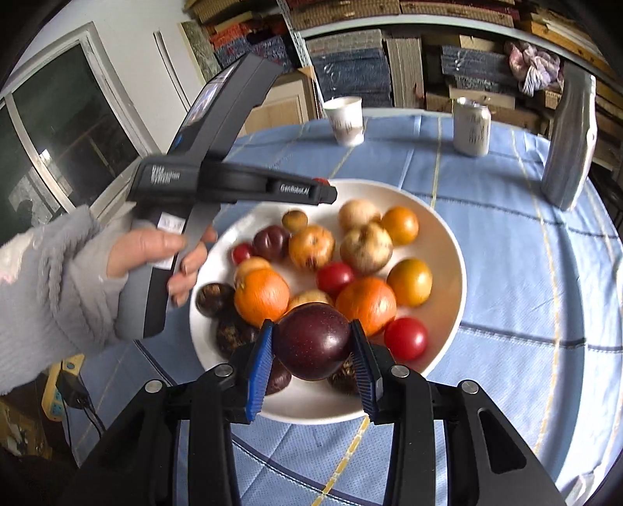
From the viewpoint of this shot, is the spot at (110,259) under 30 cm away? Write 1 for yes and 0 for no.
1
distance from the spot at (434,187) to the spot at (425,413), in centimeters?
About 29.9 cm.
What's the distance from my viewpoint to the spot at (234,120), in centimeters?
11.4 cm or so.
Does the spot at (425,413) fall at a range of less than 11 cm from the camera? Write 1 for yes and 0 for no.
1
Need depth of the spot at (404,102) from the camera. (Unit: centimeters)
I'd say 95.6 cm.
How far from the camera would you say the spot at (328,412) is, in centimeters?
It's 13.6 cm away.
between the spot at (350,64) and the spot at (434,187) which is further from camera
The spot at (350,64) is further away.
